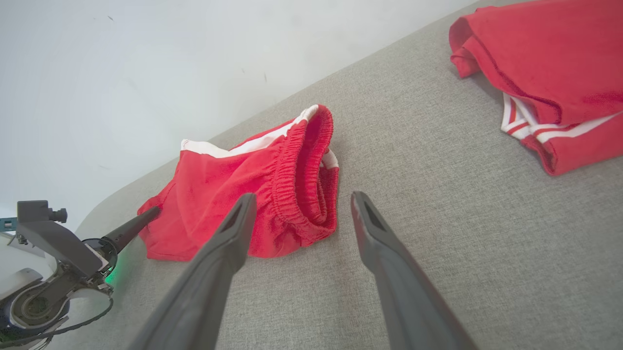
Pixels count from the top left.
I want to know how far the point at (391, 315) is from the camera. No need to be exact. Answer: approximately 3in
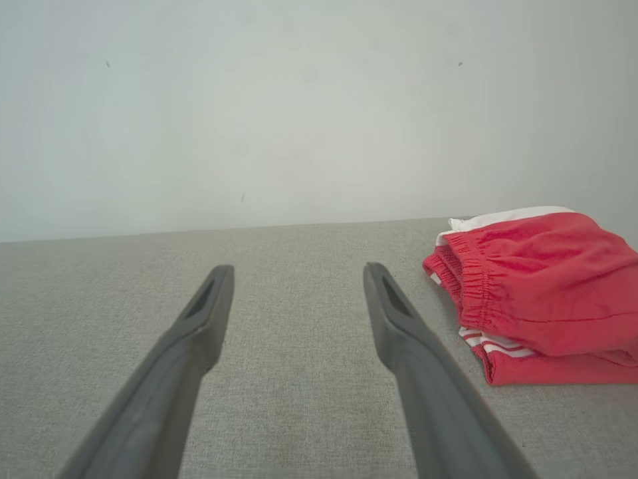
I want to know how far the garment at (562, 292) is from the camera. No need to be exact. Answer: approximately 9in
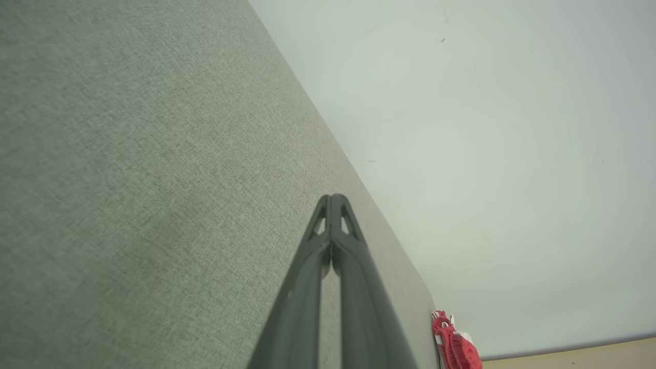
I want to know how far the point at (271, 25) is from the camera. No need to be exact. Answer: approximately 20in
